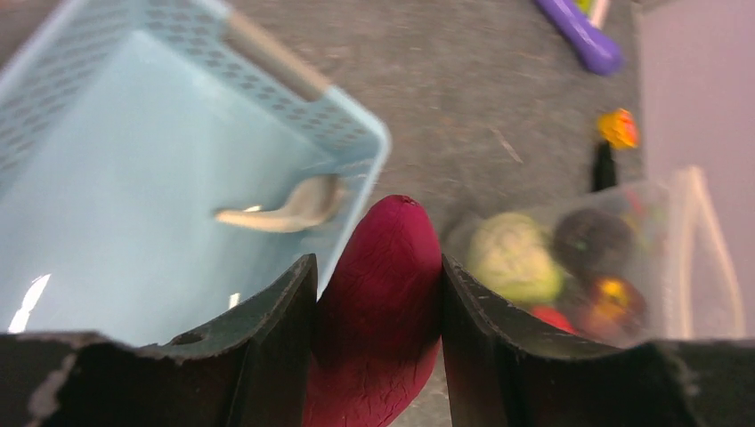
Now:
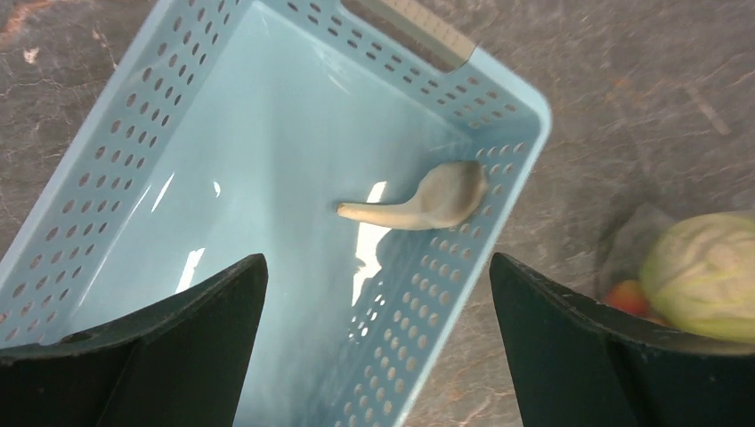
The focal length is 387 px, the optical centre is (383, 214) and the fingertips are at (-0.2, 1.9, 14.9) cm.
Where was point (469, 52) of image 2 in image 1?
[325, 87]
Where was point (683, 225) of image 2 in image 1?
[488, 222]
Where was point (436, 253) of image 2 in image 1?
[306, 248]
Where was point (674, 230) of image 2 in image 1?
[482, 226]
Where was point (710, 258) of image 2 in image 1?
[503, 243]
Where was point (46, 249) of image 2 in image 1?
out of view
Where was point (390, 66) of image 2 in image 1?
[263, 95]
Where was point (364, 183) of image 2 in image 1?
[242, 194]
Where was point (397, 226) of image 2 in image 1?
[272, 228]
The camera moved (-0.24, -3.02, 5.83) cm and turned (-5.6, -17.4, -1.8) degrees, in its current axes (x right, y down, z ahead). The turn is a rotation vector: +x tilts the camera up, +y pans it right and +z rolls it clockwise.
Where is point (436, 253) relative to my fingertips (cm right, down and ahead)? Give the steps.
In image 1: (306, 248)
Lens distortion: small
With the camera's turn undone = (306, 248) rotated by (5.6, 17.4, 1.8) degrees = (424, 209)
Shift in y = 209 - 253 = -44 px
Pixels from centre = 209 - 214 = -5 px
Depth = (focal length × move down - pixels from centre × move ahead) / shift = (387 × (-3.02) - (-5) × 5.83) / (-44) = (-1168.74 - (-29.15)) / (-44) = -1139.59 / (-44) = 25.9 cm
Right of the camera = (x - centre x) × depth / focal length = (436 - 383) × 25.9 / 387 = 3.5 cm
Down from the camera = (y - centre y) × depth / focal length = (253 - 214) × 25.9 / 387 = 2.6 cm
Offset = (right, down, depth) - fingertips = (3.5, 2.6, 25.9) - (-0.2, 1.9, 14.9) = (3.7, 0.7, 11.0) cm
Is that point where the fingertips would close? no
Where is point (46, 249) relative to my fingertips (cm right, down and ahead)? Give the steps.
In image 1: out of view, so can't triangulate
Estimated depth ≈ 18.4 cm
Right of the camera ≈ -16.3 cm
Down from the camera ≈ 1.7 cm
Offset = (right, down, depth) - fingertips = (-16.3, 1.7, 18.4) - (-0.2, 1.9, 14.9) = (-16.1, -0.2, 3.5) cm
Is that point where the fingertips would close? no
